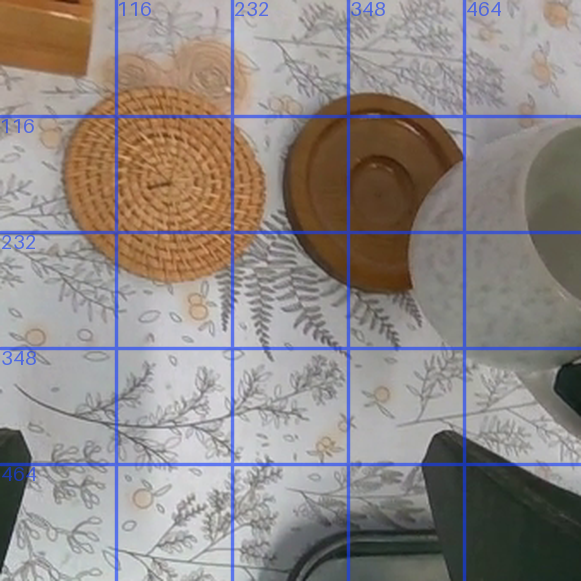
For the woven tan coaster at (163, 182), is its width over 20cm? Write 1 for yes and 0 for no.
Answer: 0
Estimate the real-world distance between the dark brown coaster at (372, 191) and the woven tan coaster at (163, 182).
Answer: 11.3cm
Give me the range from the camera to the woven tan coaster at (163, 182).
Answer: 32.6cm
